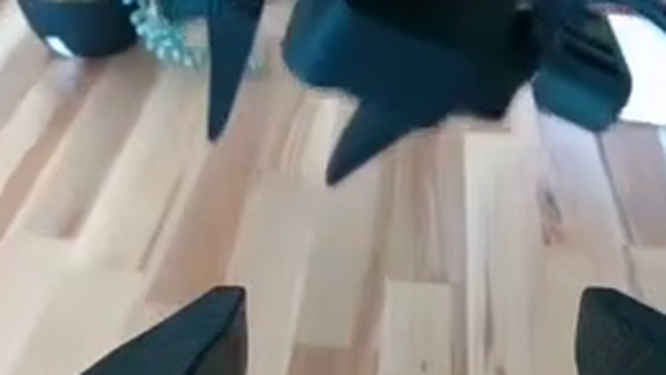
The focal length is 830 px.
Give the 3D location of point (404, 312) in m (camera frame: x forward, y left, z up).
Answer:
(0.437, -0.038, -0.066)

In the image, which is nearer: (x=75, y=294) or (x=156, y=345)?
(x=156, y=345)

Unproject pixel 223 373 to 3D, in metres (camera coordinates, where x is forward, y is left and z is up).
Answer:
(0.088, 0.012, -0.020)

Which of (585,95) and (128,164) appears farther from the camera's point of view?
(128,164)

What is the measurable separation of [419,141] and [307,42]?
0.354 metres

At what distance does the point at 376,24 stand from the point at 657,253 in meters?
0.334

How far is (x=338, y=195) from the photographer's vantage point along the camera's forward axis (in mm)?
511

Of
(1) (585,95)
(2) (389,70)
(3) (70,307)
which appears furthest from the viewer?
(3) (70,307)

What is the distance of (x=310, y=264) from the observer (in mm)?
465

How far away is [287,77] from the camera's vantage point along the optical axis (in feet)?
2.025

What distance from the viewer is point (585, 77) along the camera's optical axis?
25.6 centimetres

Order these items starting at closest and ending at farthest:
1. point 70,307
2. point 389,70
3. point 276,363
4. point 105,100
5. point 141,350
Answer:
point 141,350 → point 389,70 → point 276,363 → point 70,307 → point 105,100

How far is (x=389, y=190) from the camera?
515 mm

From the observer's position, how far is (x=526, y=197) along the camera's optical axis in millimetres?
508

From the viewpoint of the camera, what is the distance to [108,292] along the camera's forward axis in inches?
17.70

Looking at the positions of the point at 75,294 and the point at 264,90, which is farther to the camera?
the point at 264,90

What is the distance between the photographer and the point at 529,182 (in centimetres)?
52.1

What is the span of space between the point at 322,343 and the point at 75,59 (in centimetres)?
33.8

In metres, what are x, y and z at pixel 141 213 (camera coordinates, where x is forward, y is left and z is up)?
(0.499, 0.114, -0.015)

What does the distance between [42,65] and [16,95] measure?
0.138ft

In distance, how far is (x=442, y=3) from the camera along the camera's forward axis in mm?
200

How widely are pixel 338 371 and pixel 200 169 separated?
183mm

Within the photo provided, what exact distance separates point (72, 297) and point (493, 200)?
0.825 ft
